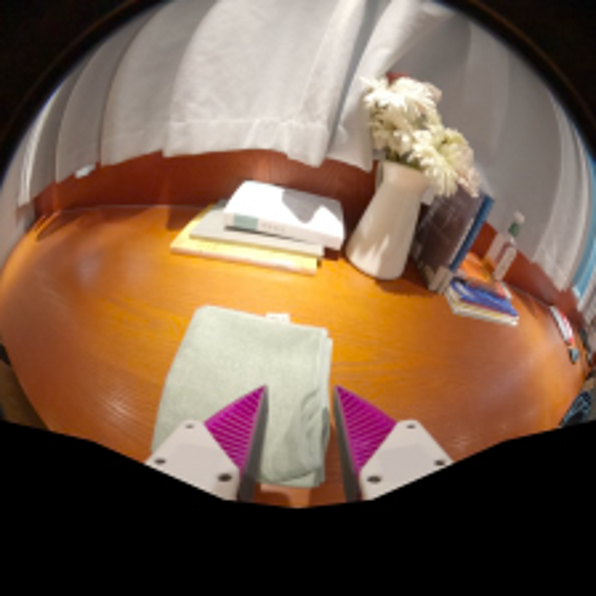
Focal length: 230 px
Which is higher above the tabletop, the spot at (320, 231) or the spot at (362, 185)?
the spot at (362, 185)
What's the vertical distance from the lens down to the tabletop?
24.7 cm
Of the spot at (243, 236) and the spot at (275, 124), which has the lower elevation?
the spot at (243, 236)
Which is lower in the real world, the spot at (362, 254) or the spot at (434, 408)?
the spot at (434, 408)
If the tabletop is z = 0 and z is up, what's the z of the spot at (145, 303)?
0.0 cm
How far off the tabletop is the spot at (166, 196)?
2.8 cm
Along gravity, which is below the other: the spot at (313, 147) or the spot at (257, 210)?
the spot at (257, 210)
